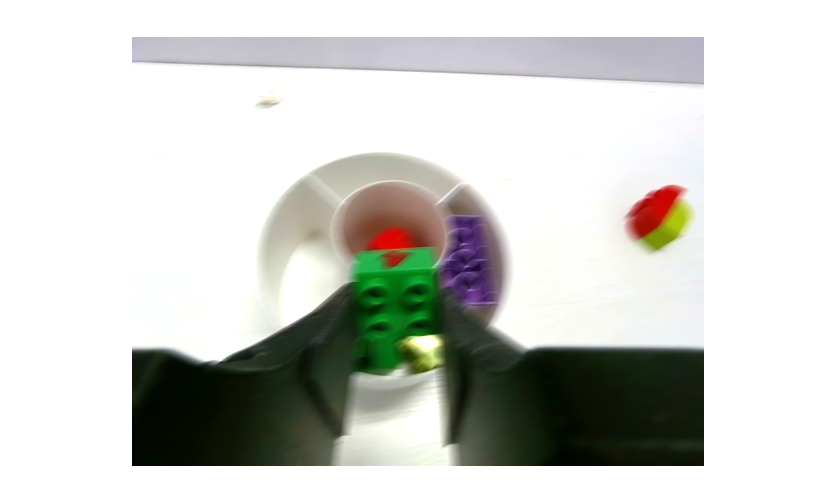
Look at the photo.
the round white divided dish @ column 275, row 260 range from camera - 22.5 cm.
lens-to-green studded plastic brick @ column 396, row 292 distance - 13.7 cm.
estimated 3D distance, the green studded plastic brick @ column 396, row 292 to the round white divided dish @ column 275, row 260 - 12.1 cm.
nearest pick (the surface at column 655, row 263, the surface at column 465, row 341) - The surface at column 465, row 341.
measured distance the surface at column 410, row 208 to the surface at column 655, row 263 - 29.3 cm.
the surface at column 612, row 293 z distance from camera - 33.2 cm.
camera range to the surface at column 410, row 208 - 21.0 cm.
